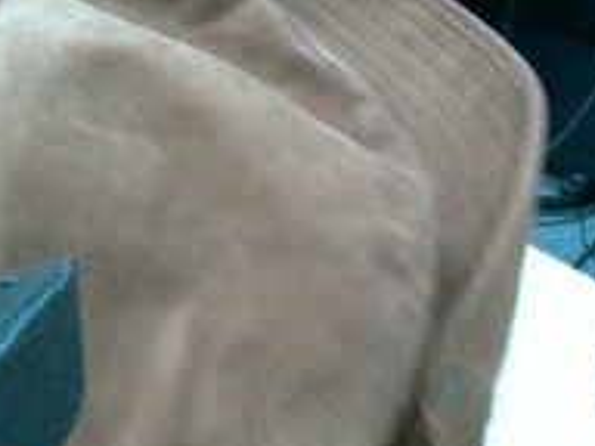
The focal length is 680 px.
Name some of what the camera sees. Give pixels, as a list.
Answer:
- stitched brim [466, 209]

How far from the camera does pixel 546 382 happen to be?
0.40 meters

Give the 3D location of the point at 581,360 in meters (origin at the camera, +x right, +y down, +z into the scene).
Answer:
(0.173, 0.085, 0.412)

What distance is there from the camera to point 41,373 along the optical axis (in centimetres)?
8.0

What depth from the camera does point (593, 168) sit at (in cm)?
157.1

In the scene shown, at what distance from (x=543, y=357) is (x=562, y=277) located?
8.6 cm

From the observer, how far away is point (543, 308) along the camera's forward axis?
454 mm

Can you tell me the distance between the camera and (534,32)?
1.43 meters

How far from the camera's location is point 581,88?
57.89 inches

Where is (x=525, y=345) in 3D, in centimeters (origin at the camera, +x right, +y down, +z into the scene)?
(14.3, 7.8, 42.5)

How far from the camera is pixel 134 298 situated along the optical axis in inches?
6.73

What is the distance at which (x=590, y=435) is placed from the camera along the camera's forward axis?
1.200 ft
